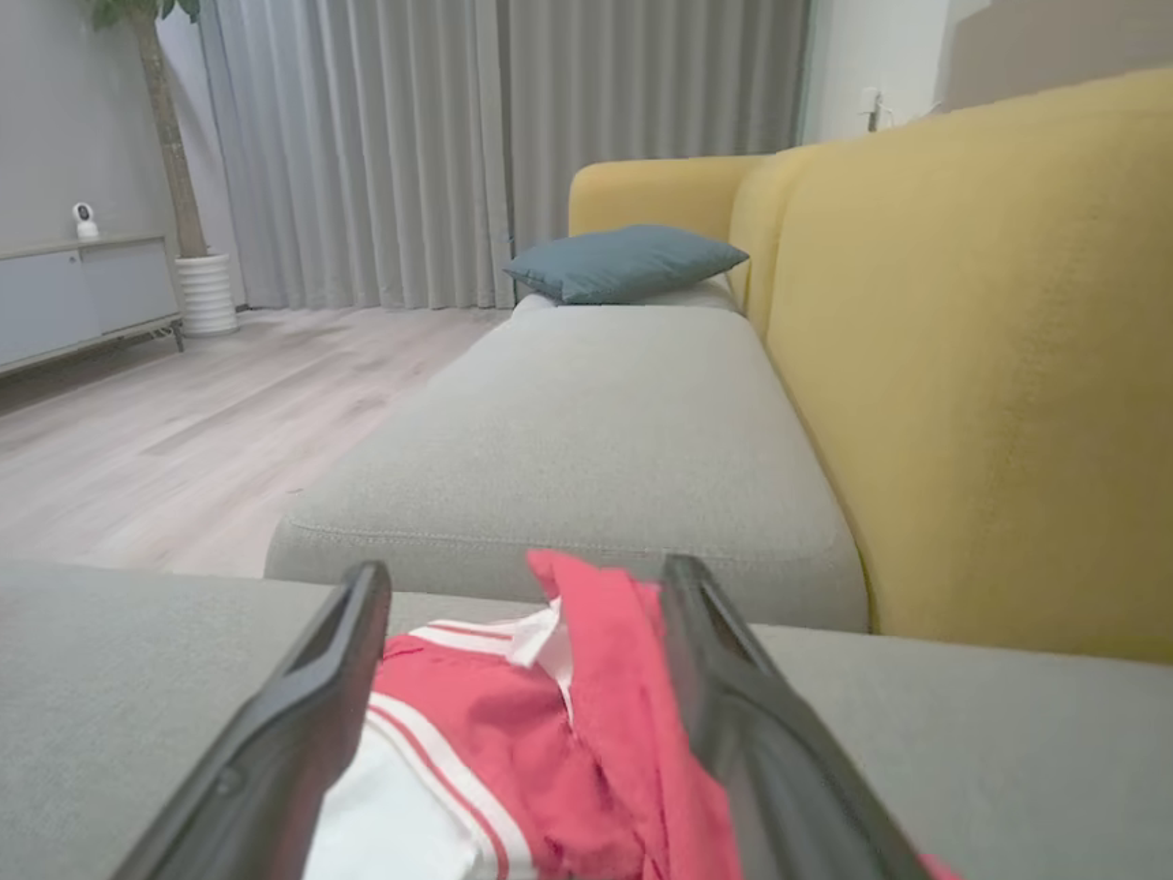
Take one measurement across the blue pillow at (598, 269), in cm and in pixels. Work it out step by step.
Physical span ≈ 51.2 cm
Opposite edges: (524, 283), (731, 246)
Span in pixels = √((731 − 524)² + (283 − 246)²) = 210 px
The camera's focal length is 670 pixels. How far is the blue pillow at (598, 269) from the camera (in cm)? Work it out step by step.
Distance = focal length × physical span ÷ span in pixels = 670 × 51.2 ÷ 210 = 163.4 cm
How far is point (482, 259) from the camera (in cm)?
364.4
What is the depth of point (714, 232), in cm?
250.8
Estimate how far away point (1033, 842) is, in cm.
25.5
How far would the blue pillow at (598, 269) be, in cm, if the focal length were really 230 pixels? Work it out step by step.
Distance = focal length × physical span ÷ span in pixels = 230 × 51.2 ÷ 210 = 56.1 cm
